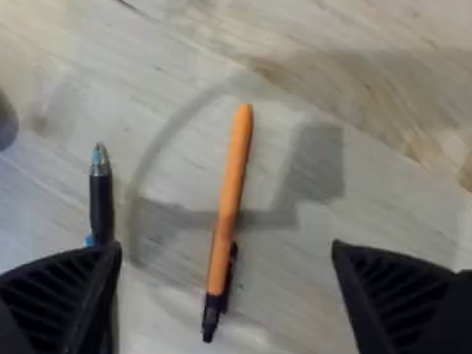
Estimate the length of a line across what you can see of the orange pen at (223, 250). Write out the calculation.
Real size ≈ 14.3 cm
Endpoints: (211, 340), (243, 105)
Apparent size = √((243 − 211)² + (340 − 105)²) = 237 px
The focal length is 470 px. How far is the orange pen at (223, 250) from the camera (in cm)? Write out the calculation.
Distance from the camera = focal length × real size / apparent size = 470 × 14.3 / 237 = 28.4 cm
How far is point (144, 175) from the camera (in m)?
0.279
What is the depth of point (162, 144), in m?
0.274
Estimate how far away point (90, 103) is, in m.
0.273
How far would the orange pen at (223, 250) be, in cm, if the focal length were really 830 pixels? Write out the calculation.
Distance from the camera = focal length × real size / apparent size = 830 × 14.3 / 237 = 50.1 cm
